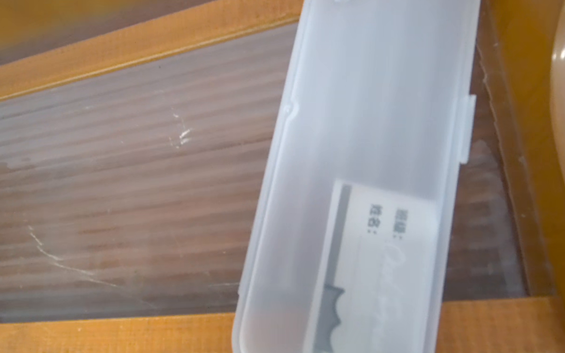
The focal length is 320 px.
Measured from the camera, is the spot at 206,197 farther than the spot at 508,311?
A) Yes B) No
A) Yes

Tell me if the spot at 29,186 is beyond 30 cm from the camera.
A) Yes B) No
B) No

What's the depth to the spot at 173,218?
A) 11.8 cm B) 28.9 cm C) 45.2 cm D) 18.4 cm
D) 18.4 cm

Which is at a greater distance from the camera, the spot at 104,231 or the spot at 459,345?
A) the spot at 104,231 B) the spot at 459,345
A) the spot at 104,231

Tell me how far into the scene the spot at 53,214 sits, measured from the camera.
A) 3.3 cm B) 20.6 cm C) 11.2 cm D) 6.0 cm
B) 20.6 cm

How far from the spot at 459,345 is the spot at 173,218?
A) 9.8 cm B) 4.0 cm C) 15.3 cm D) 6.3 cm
C) 15.3 cm

